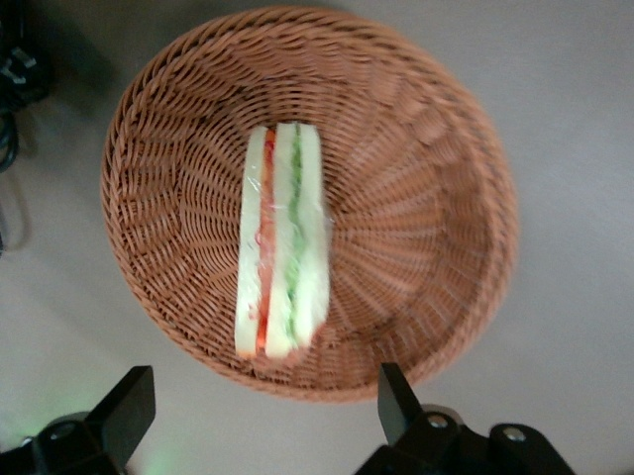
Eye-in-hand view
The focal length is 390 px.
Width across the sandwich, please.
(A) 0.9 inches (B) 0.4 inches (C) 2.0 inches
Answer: C
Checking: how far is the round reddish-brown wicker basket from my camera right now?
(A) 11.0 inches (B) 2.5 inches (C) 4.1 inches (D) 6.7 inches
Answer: A
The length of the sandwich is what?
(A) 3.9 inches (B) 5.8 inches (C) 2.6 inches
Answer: B
